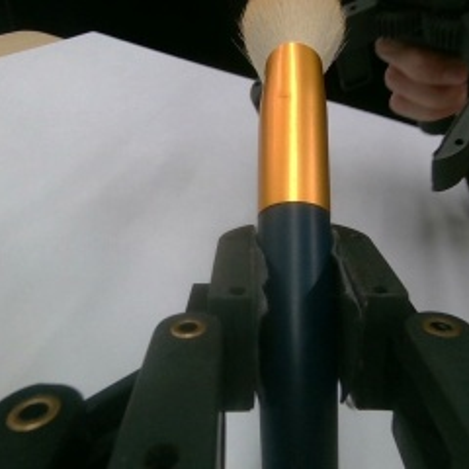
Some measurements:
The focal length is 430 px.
narrower than 3 cm, the gold ferrule @ column 294, row 180?
Answer:
Yes
Please report the distance between the lens and the gold ferrule @ column 294, row 180.
Answer:
Approximately 8.3 cm
